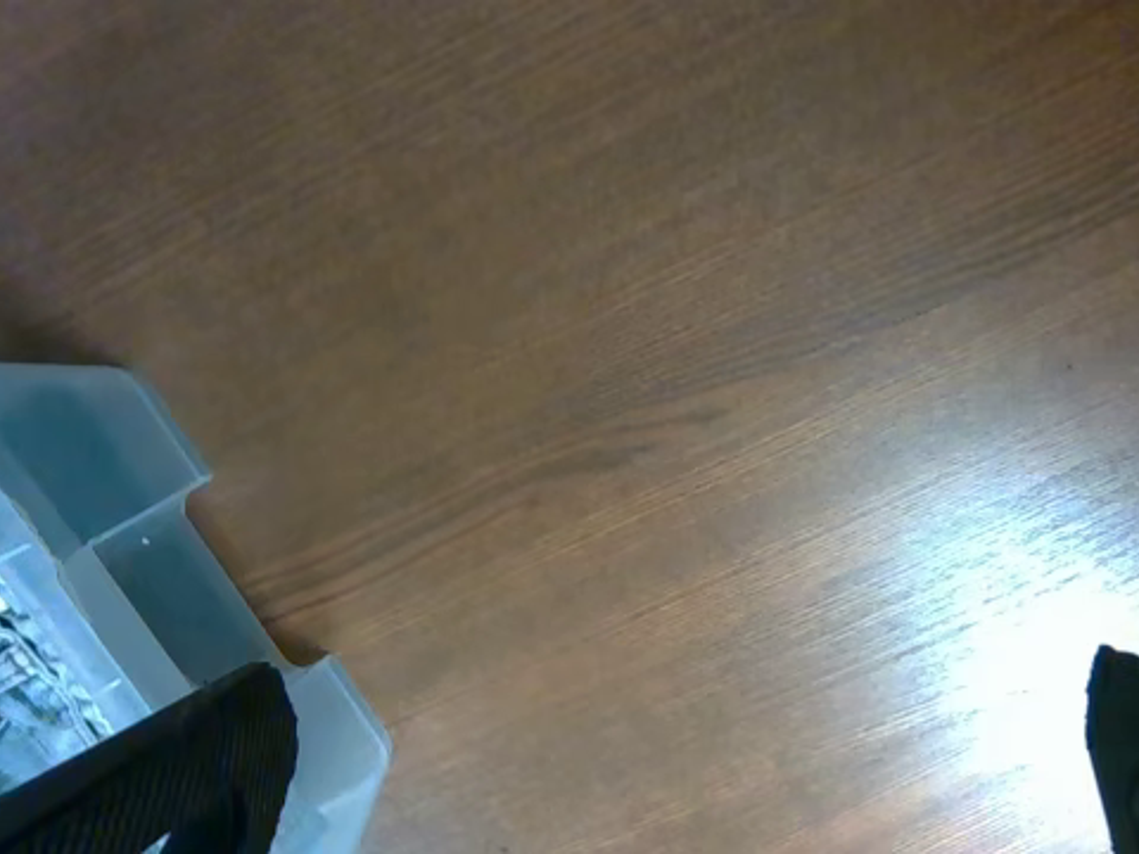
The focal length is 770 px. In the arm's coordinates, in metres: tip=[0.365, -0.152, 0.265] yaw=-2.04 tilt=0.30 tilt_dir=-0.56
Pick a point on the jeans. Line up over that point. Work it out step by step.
Jeans: pixel (3, 715)
Spot straight below the gripper: (644, 422)
Gap right in the picture ~ -0.235 m
Gap up in the picture ~ -0.098 m
Picture right, in the arm's axes = (cos(yaw), sin(yaw)) = (cos(-2.04), sin(-2.04)) = (-0.452, -0.892)
Picture up, in the arm's axes = (-sin(yaw), cos(yaw)) = (0.892, -0.452)
Move = gap right * picture right + gap up * picture up = -0.235 * (-0.452, -0.892) + (-0.098) * (0.892, -0.452) = (0.019, 0.254) m
Target = tip + move = (0.365, -0.152) + (0.019, 0.254) = (0.384, 0.102) m
Length of the move = sqrt(0.019**2 + 0.254**2) = 0.255 m
Already lined up (within 0.02 m)? 0.255 >= 0.02, so no
